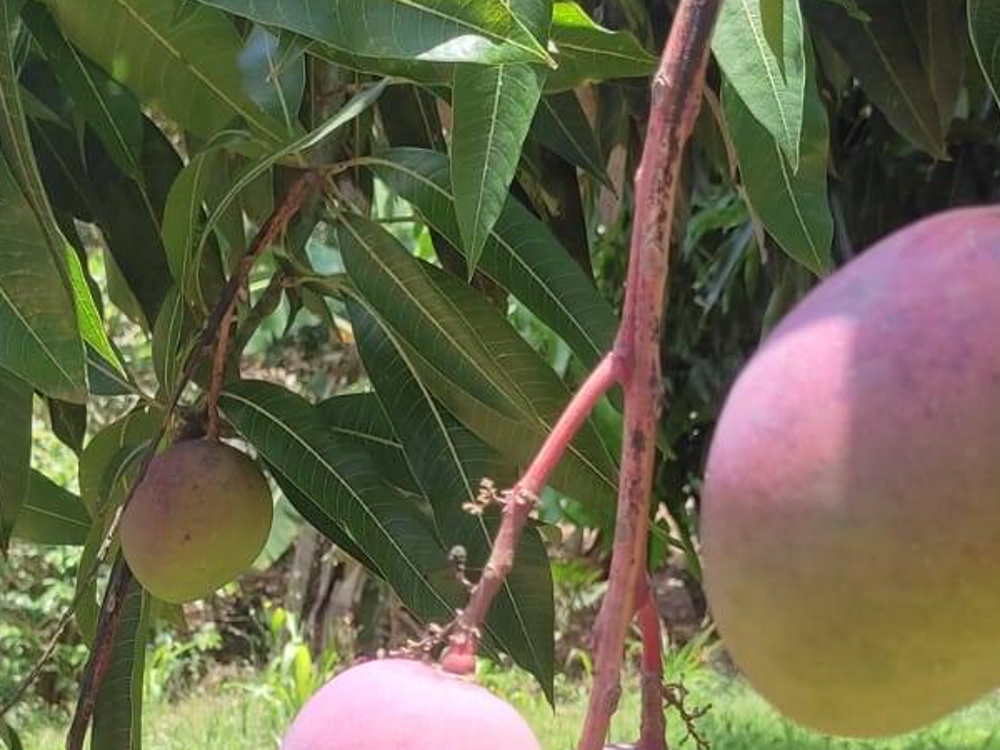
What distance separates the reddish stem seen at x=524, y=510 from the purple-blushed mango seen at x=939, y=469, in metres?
0.169 m
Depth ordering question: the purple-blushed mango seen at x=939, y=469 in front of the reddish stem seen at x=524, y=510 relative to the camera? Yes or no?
yes
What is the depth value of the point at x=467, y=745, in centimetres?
72.1 cm
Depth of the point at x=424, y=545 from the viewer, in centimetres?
121.9 cm
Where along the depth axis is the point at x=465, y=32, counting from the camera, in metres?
0.906 m
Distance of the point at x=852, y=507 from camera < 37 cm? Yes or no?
no
